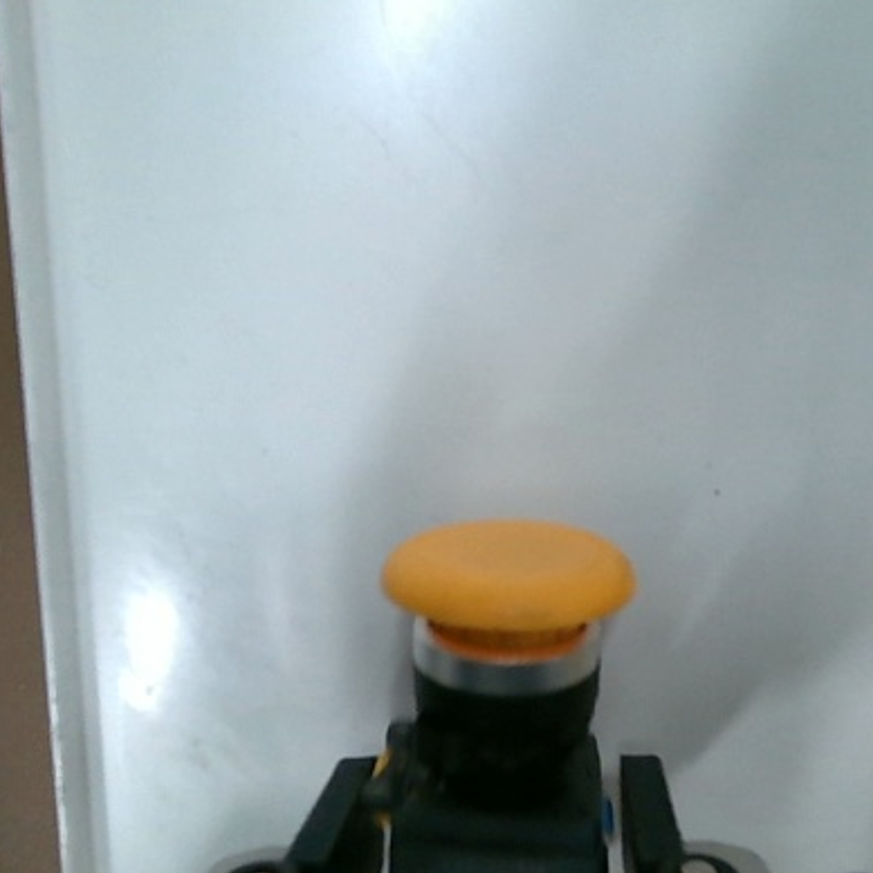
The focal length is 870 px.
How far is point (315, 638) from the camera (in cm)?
17.2
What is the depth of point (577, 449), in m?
0.16
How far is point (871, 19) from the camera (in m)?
0.15
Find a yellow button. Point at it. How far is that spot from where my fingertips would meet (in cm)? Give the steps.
Where the fingertips would meet: pixel (498, 800), depth ≈ 16.4 cm
Yellow button: pixel (512, 580), depth ≈ 13.2 cm
Ahead = object depth - fingertip depth = 13.2 - 16.4 = -3.2 cm
Right of the fingertips ≈ 0.4 cm
Down from the fingertips ≈ -4.5 cm
Total distance = √(ahead² + right² + down²) = √((-3.2)² + 0.4² + (-4.5)²) = 5.5 cm
